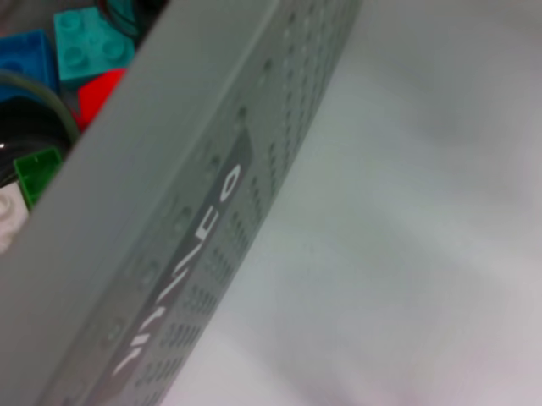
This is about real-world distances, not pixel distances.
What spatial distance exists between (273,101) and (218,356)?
0.379 feet

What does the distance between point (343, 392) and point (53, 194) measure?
6.35 inches

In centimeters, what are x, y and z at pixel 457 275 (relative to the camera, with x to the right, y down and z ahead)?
(7.3, 2.6, 19.7)

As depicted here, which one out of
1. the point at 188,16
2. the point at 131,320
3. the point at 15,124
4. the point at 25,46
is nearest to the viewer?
the point at 188,16

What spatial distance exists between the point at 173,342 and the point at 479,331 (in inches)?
4.71

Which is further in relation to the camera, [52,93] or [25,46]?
[25,46]

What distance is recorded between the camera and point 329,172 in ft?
0.68

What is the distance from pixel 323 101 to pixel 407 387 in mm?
115

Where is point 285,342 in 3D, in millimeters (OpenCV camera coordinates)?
(7, 51, 192)

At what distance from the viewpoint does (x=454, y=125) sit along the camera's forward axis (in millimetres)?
211

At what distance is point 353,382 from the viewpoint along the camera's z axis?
189mm

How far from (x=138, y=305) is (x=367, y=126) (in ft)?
0.50

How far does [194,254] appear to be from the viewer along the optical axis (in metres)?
0.10

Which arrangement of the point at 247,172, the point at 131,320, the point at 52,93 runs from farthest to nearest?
the point at 52,93
the point at 247,172
the point at 131,320

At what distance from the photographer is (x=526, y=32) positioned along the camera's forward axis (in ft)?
0.72

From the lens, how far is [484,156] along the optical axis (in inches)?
8.19

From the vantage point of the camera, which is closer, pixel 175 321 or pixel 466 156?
pixel 175 321

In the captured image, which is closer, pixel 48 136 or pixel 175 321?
pixel 175 321

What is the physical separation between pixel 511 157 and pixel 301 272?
9.6 cm

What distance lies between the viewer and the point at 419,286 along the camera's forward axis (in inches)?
7.74

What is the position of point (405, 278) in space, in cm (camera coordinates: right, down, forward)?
(5.3, 2.8, 19.7)

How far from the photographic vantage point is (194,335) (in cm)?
16.4

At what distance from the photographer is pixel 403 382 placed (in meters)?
0.19
